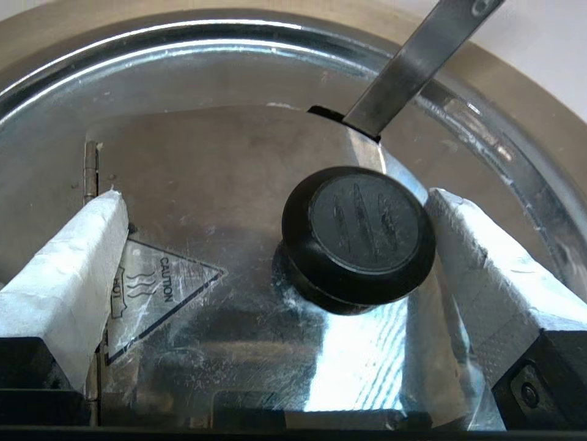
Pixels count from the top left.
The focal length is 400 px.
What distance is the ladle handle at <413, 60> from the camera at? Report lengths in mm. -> 140 millimeters.
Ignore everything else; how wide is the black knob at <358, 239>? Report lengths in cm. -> 4.2 centimeters.
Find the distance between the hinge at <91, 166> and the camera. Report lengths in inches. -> 5.7 inches.
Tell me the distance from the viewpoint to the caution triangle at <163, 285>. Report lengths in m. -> 0.125 meters.
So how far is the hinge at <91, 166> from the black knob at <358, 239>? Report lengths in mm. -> 97 millimeters.
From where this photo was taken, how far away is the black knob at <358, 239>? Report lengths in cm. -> 10.7 centimeters.
